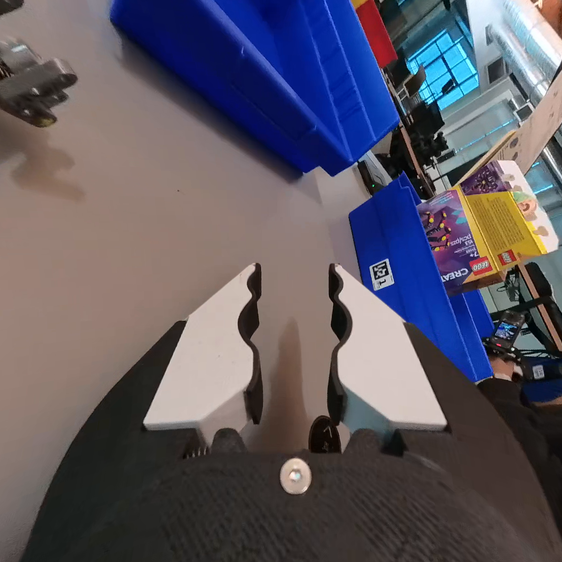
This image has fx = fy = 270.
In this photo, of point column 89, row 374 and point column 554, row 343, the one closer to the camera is point column 89, row 374.
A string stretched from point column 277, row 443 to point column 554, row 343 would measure 248 cm.
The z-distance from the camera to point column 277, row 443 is 14 cm.
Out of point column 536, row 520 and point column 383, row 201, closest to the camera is point column 536, row 520.
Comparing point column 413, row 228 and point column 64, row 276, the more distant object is point column 413, row 228.
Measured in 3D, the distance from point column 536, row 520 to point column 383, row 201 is 41 cm.
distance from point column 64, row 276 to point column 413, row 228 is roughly 36 cm
